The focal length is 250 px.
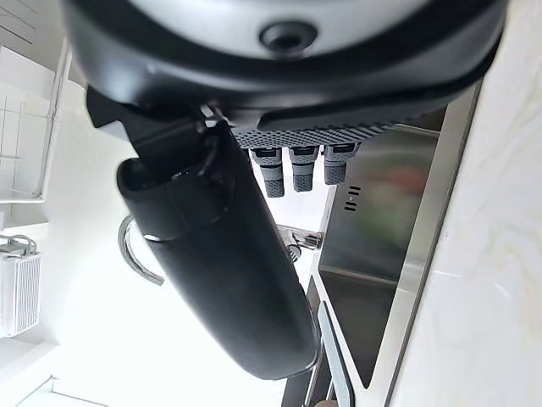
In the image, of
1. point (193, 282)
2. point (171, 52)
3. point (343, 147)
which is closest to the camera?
point (171, 52)

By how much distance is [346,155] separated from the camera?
0.482 ft

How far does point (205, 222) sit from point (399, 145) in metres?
0.456

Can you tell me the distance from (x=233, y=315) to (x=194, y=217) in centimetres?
3.5

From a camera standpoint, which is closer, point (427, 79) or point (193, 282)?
point (427, 79)

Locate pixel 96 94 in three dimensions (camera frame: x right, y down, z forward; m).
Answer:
(-0.038, -0.026, 0.056)

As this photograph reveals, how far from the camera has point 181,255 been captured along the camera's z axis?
6.7cm

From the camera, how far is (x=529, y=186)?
0.107m

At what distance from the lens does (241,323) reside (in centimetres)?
7.9

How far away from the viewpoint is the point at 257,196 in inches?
2.77

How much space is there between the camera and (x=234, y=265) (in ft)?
0.227

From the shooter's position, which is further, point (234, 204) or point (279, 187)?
point (279, 187)

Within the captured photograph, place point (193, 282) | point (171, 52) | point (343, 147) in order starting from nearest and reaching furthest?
point (171, 52) → point (193, 282) → point (343, 147)

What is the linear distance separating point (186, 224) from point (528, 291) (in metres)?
0.130

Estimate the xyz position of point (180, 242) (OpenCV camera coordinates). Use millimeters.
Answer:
(-23, 8, 65)

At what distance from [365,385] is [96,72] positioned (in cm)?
25.7

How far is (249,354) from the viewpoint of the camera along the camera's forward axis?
8.6 cm

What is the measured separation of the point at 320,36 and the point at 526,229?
0.121 meters

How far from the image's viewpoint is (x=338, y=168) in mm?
162

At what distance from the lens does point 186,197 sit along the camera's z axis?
58mm

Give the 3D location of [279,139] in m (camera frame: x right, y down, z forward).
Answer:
(0.003, -0.025, 0.085)

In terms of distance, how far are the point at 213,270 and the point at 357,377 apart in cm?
21.6

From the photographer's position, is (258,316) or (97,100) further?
(258,316)
